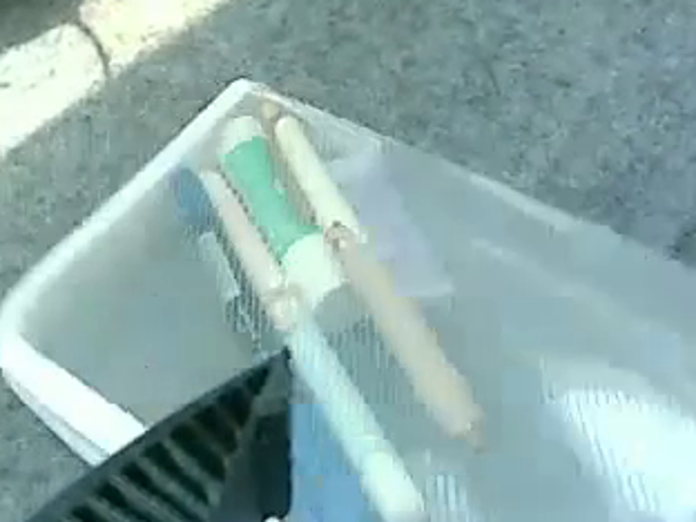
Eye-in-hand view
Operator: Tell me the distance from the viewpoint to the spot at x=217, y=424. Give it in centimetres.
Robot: Approximately 11.8 cm
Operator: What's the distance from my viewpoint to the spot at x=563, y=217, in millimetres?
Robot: Approximately 329 mm
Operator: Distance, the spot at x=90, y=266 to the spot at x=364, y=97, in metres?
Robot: Approximately 0.111 m
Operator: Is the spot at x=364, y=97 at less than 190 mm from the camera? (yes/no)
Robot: No
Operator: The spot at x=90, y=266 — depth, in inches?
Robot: Approximately 13.4 in
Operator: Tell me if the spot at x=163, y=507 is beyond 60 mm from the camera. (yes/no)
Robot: Yes
